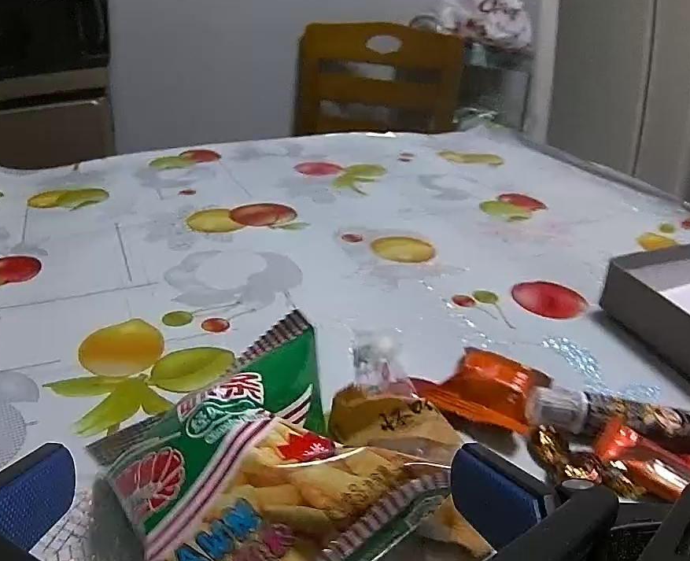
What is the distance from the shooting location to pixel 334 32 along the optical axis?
1.48 m

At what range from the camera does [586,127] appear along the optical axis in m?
2.70

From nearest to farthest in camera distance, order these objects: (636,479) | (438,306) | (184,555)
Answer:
(184,555), (636,479), (438,306)

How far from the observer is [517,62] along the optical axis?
1521mm

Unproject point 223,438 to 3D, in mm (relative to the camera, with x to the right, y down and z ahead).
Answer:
(-36, 48, 170)

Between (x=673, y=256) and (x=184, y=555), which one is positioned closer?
(x=184, y=555)

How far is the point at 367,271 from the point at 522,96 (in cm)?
136.5

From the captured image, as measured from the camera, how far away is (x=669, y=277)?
441mm

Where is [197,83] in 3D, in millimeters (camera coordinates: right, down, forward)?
(-379, -530, 1468)

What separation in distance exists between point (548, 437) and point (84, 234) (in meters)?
0.41

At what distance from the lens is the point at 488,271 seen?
0.46m

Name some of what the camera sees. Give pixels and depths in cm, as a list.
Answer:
- orange wrapper (497, 383): 29.5 cm
- bench (127, 273): 42.6 cm
- green cracker bag (253, 470): 16.1 cm
- grey box (670, 320): 34.6 cm
- dark chocolate bar (639, 422): 27.8 cm

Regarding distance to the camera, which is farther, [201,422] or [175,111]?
[175,111]

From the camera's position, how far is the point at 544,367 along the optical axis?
1.141ft

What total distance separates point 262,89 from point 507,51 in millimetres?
685

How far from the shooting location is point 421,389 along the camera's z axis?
31.5 cm

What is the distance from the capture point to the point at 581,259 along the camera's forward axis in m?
0.50

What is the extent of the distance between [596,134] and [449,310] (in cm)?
264.9
